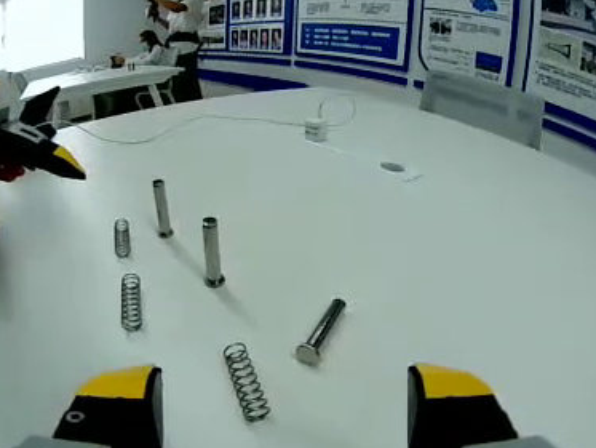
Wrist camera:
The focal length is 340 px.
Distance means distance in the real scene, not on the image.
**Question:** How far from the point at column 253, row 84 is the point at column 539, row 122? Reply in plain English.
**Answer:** Just about 305.9 cm.

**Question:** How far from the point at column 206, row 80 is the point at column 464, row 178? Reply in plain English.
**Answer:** Just about 426.3 cm.

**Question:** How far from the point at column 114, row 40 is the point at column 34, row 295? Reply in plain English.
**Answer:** Just about 472.8 cm.

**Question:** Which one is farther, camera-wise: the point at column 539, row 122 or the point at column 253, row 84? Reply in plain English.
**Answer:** The farther one is the point at column 253, row 84.

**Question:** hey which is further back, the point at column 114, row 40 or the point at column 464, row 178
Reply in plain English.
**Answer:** The point at column 114, row 40 is deeper.

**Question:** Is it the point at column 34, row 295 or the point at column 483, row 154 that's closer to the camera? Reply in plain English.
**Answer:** The point at column 34, row 295 is closest.

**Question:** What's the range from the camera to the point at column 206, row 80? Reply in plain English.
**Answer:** It's about 407.1 cm away.

